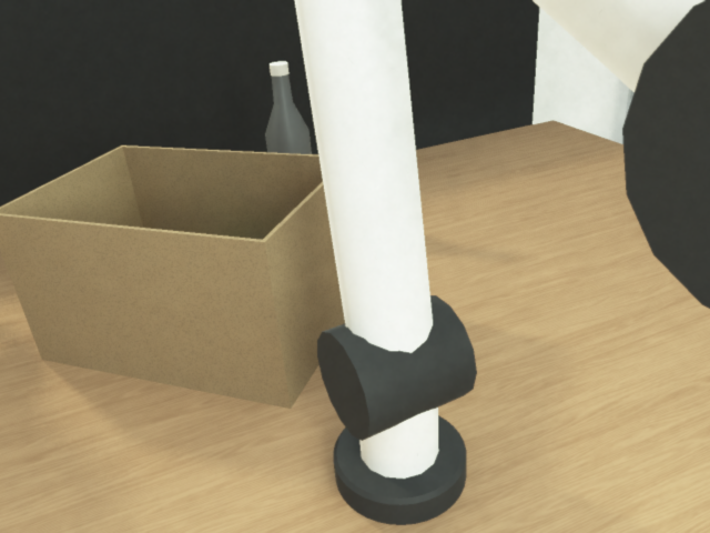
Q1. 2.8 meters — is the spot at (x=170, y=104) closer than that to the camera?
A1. Yes

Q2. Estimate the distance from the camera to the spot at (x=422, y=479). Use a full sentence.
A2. The camera's distance to the spot at (x=422, y=479) comes out to 0.60 meters.

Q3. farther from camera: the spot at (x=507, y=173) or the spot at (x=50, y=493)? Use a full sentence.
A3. Of the spot at (x=507, y=173) and the spot at (x=50, y=493), the camera is farther from the spot at (x=507, y=173).

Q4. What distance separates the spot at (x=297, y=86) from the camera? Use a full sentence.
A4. The z-distance from the camera to the spot at (x=297, y=86) is 1.46 meters.

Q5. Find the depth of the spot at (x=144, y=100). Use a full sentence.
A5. Relative to the camera, the spot at (x=144, y=100) sits at a depth of 1.34 meters.

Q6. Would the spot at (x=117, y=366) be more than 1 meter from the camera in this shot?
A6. No

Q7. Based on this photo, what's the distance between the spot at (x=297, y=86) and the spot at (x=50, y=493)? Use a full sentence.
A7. The 3D distance between the spot at (x=297, y=86) and the spot at (x=50, y=493) comes to 1.04 meters.

